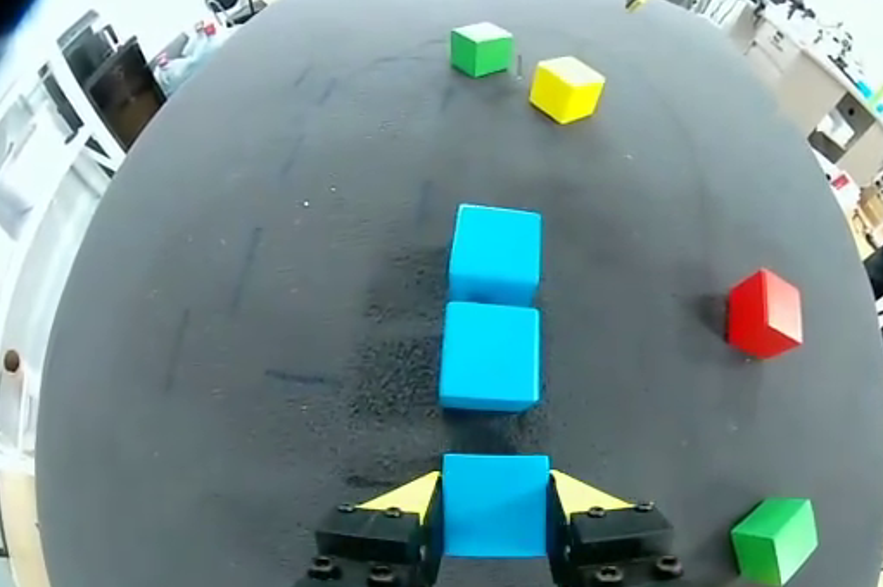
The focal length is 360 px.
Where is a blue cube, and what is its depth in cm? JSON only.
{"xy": [498, 240], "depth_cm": 12.5}
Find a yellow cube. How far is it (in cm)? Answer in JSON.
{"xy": [567, 88], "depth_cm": 16.6}
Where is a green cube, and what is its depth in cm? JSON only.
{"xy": [482, 47], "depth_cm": 17.7}
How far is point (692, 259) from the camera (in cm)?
16.8
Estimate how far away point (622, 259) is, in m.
0.16
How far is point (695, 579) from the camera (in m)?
0.12
